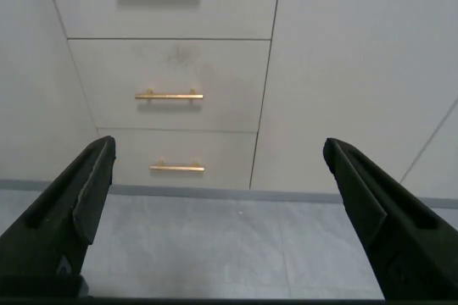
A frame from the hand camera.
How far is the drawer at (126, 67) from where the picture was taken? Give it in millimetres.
628 millimetres
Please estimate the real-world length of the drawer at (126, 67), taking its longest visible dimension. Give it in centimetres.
43.0 centimetres
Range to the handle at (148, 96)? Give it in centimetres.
66.6 centimetres
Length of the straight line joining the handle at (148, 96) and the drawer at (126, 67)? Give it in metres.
0.082 metres
